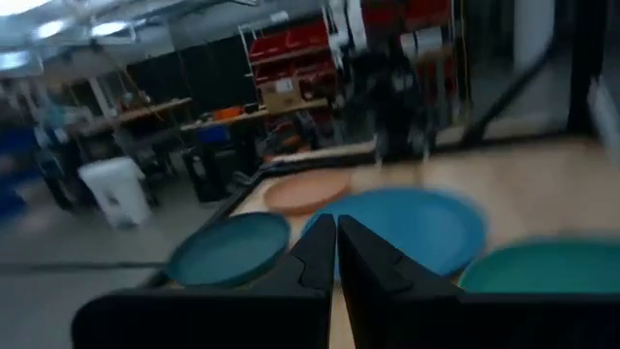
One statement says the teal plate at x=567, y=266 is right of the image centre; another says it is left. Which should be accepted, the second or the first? the first
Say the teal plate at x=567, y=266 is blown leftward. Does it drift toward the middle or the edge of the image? the middle
